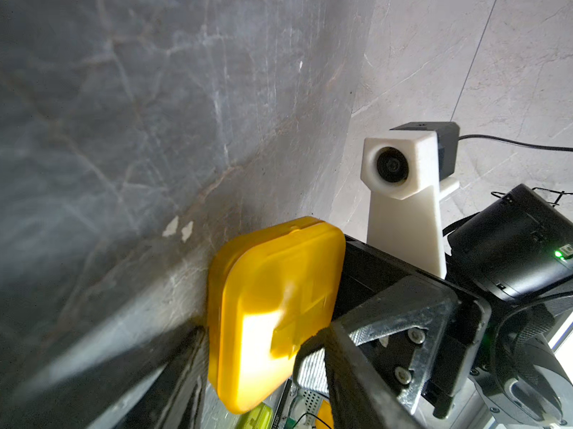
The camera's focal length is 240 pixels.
What's the camera depth reading for the surface at column 542, row 23, in inches? Use a full sentence.
Seen from the camera, the surface at column 542, row 23 lies at a depth of 15.6 inches.

Depth-wise, the surface at column 413, row 40 or the surface at column 233, row 105: which comes first? Use a full sentence.
When the surface at column 413, row 40 and the surface at column 233, row 105 are compared by distance to the camera, the closer is the surface at column 233, row 105.

Give the depth of the surface at column 308, row 377 relative to the camera. Answer in inches. Use a full sentence.
The camera's distance to the surface at column 308, row 377 comes out to 3.7 inches.

Can you tell how far the surface at column 191, row 373 is from the camera, in inches? Use a full sentence.
The surface at column 191, row 373 sits 2.8 inches from the camera.

Let me know the depth of the surface at column 476, row 155. Answer in inches. Use a full sentence.
The picture puts the surface at column 476, row 155 at a depth of 19.1 inches.

Find the depth of the surface at column 436, row 40. Answer in inches. Use a full sentence.
The distance from the camera to the surface at column 436, row 40 is 17.3 inches.

